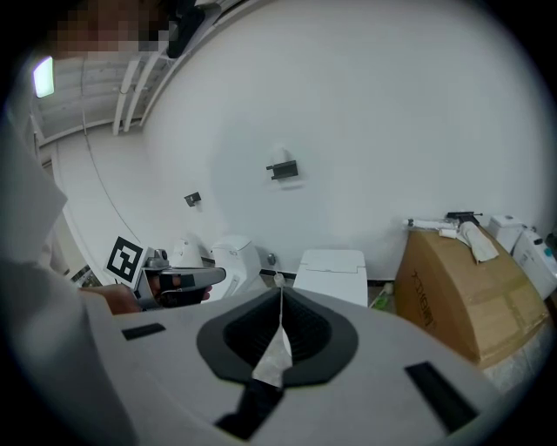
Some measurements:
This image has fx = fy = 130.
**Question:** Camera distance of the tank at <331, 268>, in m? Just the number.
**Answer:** 0.733

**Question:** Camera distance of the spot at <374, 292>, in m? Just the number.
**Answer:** 0.919

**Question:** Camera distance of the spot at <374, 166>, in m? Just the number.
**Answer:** 0.618

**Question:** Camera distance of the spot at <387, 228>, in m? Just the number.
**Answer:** 0.733

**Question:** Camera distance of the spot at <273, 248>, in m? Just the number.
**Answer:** 1.222

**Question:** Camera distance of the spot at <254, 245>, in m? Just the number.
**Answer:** 1.310

